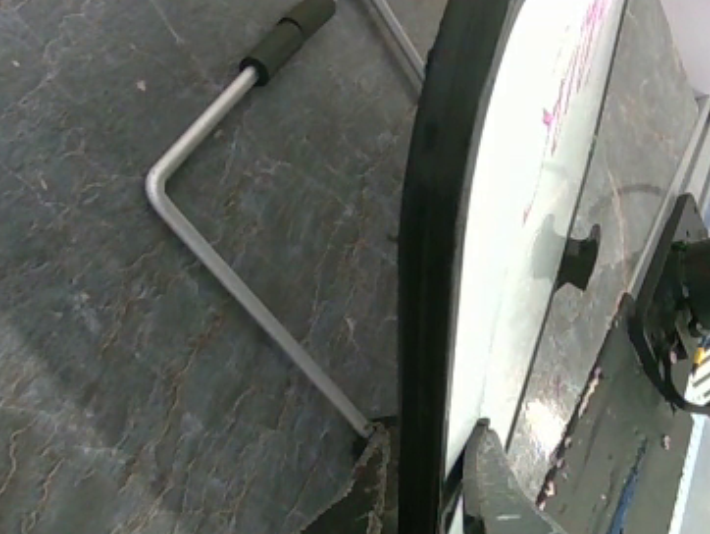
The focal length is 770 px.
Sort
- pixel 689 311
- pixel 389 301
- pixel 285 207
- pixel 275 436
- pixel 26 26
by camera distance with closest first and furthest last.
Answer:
pixel 26 26, pixel 275 436, pixel 285 207, pixel 389 301, pixel 689 311

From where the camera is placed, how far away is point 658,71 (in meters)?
0.63

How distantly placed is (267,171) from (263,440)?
8.4 cm

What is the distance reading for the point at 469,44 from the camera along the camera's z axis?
83 mm

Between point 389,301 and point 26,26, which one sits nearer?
point 26,26

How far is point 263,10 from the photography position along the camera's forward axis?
0.27 metres

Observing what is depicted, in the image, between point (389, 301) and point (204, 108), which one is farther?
point (389, 301)

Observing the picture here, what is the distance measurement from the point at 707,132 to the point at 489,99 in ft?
2.33

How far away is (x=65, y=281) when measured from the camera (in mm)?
190

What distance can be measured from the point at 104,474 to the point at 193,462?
0.03 m

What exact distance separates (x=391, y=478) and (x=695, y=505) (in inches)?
16.84

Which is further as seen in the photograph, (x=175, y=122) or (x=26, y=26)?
(x=175, y=122)

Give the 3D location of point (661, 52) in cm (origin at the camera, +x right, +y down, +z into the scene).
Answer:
(26.4, -18.5, 65.5)

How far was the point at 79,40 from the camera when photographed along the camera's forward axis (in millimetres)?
211

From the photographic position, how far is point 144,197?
0.698 feet

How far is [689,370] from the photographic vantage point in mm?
481

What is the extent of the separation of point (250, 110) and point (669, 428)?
346 millimetres

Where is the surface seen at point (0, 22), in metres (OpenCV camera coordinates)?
(-0.082, -0.056, 0.197)

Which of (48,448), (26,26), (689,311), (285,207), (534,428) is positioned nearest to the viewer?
(48,448)

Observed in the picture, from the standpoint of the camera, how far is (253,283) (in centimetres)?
23.4

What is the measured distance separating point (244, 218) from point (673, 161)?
47.2 centimetres

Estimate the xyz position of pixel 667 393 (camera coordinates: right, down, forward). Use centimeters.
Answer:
(19.5, 7.8, 45.8)

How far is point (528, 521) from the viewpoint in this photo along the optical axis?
0.10 metres
